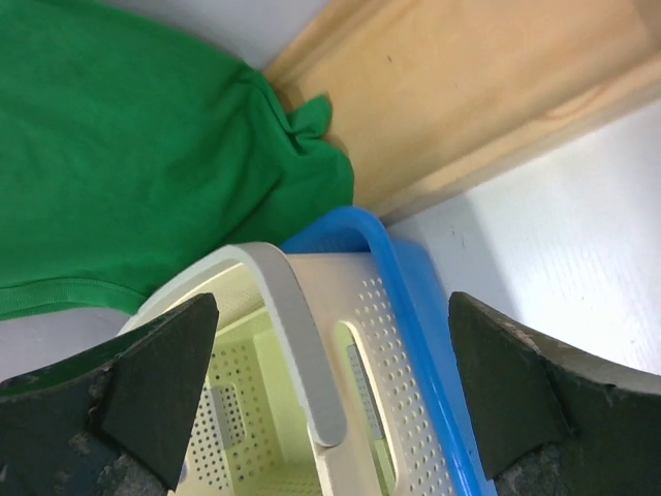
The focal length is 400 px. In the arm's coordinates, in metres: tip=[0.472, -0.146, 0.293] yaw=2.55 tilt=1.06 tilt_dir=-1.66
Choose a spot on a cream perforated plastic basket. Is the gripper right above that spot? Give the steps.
Cream perforated plastic basket: at (313, 407)
Where the gripper would land: (533, 265)
Error right in the image ≈ -0.058 m
Error up in the image ≈ -0.071 m
Image right, in the arm's axes = (cos(yaw), sin(yaw)) = (cos(2.55), sin(2.55)) = (-0.830, 0.558)
Image up, in the arm's axes = (-sin(yaw), cos(yaw)) = (-0.558, -0.830)
Move = error right × image right + error up × image up = -0.058 × (-0.830, 0.558) + (-0.071) × (-0.558, -0.830) = (0.088, 0.027) m
New position = tip + move = (0.472, -0.146) + (0.088, 0.027) = (0.560, -0.119) m
Length of the move = √(0.088² + 0.027²) = 0.092 m
Lined up (within 0.02 m)? 0.092 ≥ 0.02, so no
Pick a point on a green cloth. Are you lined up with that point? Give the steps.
Green cloth: at (152, 152)
Where the gripper would land: (533, 265)
Error right in the image ≈ -0.285 m
Error up in the image ≈ 0.110 m
Image right, in the arm's axes = (cos(yaw), sin(yaw)) = (cos(2.55), sin(2.55)) = (-0.830, 0.558)
Image up, in the arm's axes = (-sin(yaw), cos(yaw)) = (-0.558, -0.830)
Move = error right × image right + error up × image up = -0.285 × (-0.830, 0.558) + 0.110 × (-0.558, -0.830) = (0.175, -0.250) m
New position = tip + move = (0.472, -0.146) + (0.175, -0.250) = (0.647, -0.396) m
Length of the move = √(0.175² + (-0.250)²) = 0.305 m
Lined up (within 0.02 m)? 0.305 ≥ 0.02, so no
